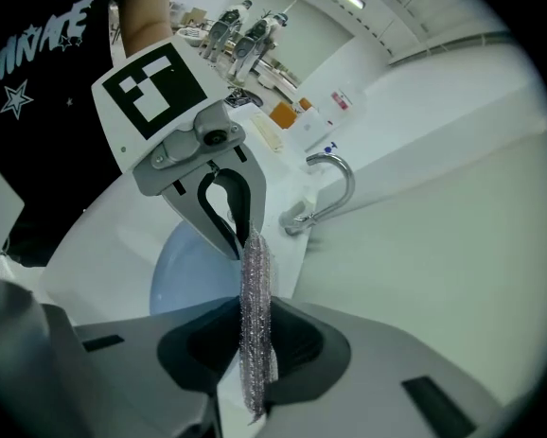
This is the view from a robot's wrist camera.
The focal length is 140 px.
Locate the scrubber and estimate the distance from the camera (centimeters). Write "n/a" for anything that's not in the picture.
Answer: (254, 294), 7.5 cm
